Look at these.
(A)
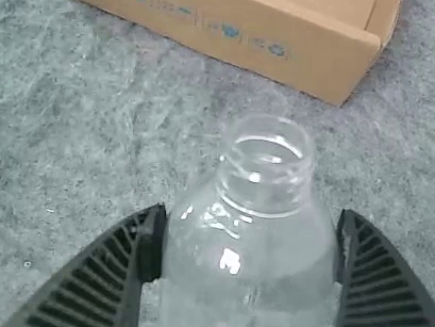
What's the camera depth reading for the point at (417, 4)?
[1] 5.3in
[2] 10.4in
2

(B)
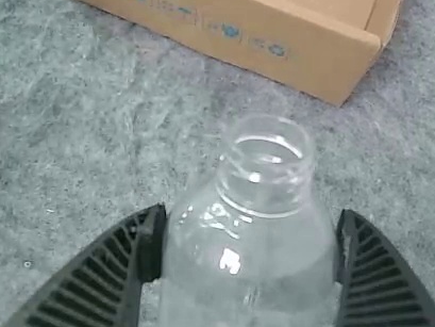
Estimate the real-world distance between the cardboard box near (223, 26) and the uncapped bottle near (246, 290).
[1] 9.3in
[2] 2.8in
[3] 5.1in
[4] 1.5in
3

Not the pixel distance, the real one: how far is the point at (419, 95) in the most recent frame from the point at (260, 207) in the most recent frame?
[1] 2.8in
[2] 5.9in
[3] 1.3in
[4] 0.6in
2

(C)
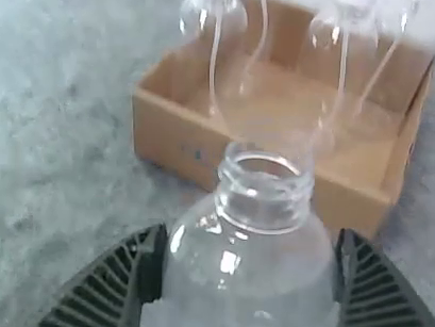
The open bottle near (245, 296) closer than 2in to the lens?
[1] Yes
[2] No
2

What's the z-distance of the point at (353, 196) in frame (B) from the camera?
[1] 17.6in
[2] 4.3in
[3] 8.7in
3

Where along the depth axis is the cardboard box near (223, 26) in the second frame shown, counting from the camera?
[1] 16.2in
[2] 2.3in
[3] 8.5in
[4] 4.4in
3

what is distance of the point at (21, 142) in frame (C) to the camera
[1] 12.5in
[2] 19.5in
1

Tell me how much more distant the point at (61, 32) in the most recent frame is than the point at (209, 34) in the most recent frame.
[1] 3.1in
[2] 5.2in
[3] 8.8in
2

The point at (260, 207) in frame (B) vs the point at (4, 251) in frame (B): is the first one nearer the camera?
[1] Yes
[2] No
1

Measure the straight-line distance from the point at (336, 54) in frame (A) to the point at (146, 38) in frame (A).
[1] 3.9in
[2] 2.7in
1

